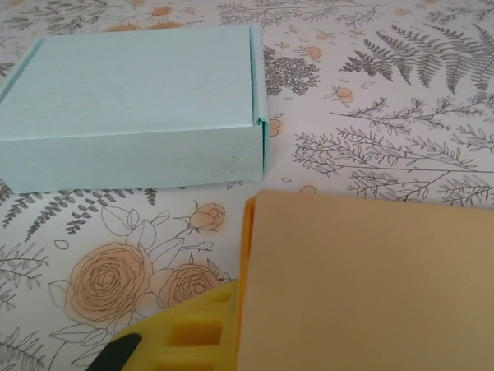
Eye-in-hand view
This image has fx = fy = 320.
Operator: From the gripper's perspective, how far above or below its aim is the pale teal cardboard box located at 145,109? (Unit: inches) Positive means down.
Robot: -1.3
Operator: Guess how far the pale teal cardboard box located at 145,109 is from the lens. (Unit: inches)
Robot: 6.5
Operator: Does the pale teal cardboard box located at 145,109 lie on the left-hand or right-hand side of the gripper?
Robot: left
